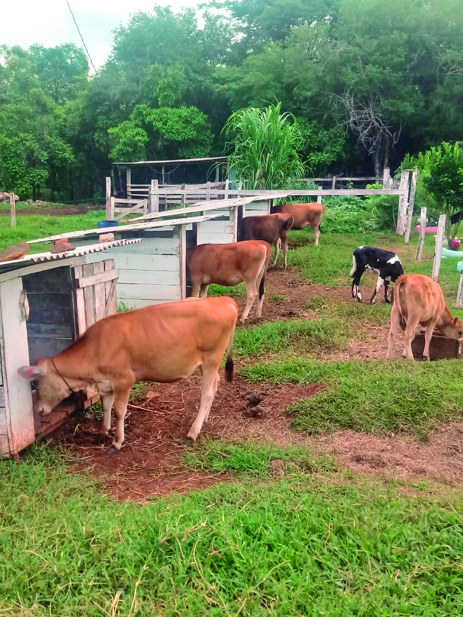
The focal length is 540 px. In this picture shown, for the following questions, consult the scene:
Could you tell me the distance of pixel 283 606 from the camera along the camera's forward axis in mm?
2867

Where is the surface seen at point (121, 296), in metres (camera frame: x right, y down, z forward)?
(-1.85, -0.20, 9.11)

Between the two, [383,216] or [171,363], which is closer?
[171,363]

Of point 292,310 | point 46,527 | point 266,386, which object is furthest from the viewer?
point 292,310

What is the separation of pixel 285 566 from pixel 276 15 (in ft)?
129

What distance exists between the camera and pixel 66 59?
177ft

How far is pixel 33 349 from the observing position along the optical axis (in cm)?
611

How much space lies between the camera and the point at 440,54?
1059 inches

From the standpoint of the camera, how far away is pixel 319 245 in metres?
16.0

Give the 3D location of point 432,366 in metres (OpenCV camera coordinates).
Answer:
(2.34, 0.68, 6.30)

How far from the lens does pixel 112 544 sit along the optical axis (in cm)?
326

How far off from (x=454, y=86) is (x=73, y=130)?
22.8 meters

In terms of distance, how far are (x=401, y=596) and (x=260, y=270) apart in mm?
6580

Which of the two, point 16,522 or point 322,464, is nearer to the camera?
point 16,522

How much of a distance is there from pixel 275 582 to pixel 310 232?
52.5ft

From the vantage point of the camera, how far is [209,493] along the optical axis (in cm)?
395

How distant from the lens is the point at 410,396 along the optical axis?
538 centimetres

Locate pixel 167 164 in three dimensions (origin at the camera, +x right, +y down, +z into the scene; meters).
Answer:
(-3.30, -7.40, 27.62)

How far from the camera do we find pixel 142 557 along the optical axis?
3.19 meters

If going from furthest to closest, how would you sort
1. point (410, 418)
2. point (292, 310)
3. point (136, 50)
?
point (136, 50), point (292, 310), point (410, 418)

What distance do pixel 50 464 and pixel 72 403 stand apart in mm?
1069

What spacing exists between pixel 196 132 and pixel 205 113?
3914 millimetres

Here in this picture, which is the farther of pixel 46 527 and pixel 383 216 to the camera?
pixel 383 216
